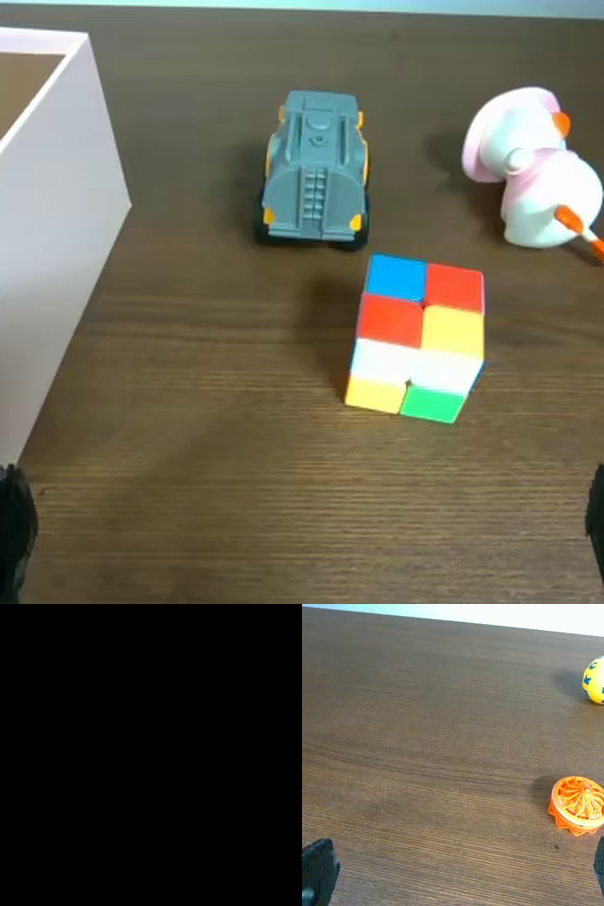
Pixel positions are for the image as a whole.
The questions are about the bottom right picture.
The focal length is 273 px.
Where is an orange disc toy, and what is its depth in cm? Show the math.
Pixel: (580, 805)
Opposite edges: (569, 829), (590, 779)
Apparent size = √((590 - 569)² + (829 - 779)²) = 54 px
Physical size ≈ 5.1 cm
Depth = focal length × physical size / apparent size = 273 × 5.1 / 54 = 25.8 cm
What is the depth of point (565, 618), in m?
0.535
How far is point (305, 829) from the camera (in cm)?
24.1
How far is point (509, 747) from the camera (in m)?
0.319
